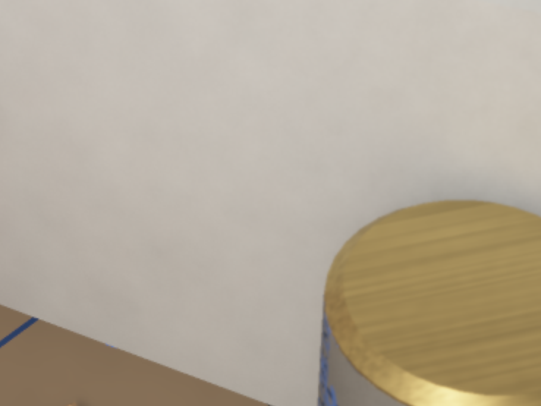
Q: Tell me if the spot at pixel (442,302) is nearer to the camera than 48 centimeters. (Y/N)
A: Y
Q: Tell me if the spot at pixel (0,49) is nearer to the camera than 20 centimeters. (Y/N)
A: N
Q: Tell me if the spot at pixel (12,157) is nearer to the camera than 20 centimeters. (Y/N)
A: N
